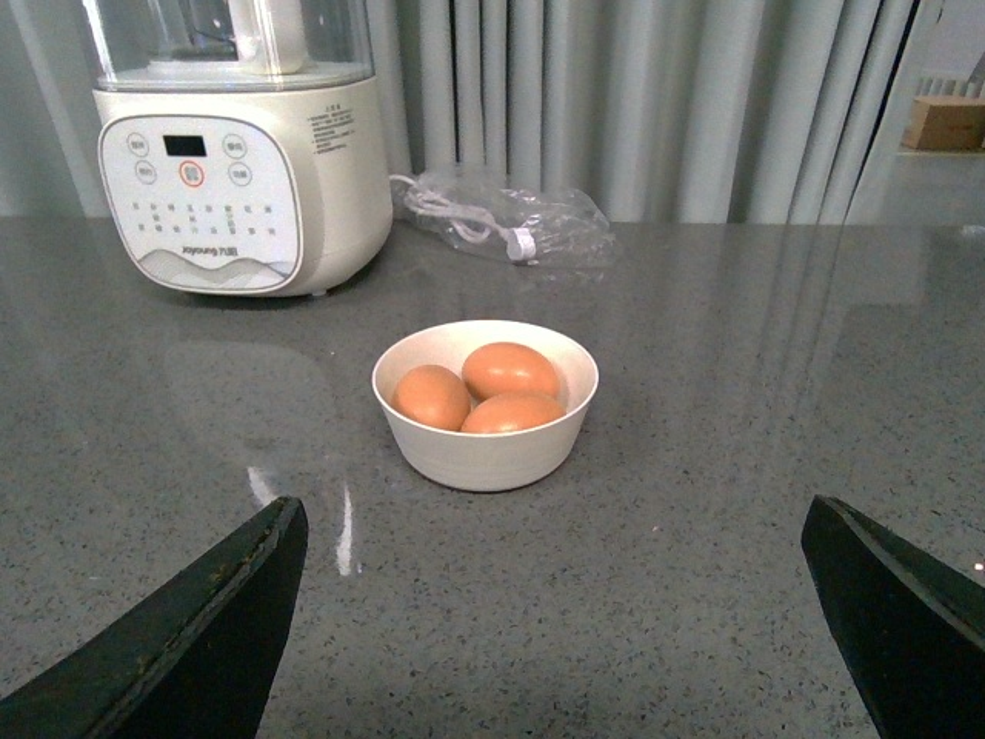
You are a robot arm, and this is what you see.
the white bowl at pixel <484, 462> side relative to gripper (left/right) ... left
range to the top egg at pixel <497, 368> from gripper tips (meters) ... 0.245
forward reach from the fingertips to the white bowl (meters) ... 0.154
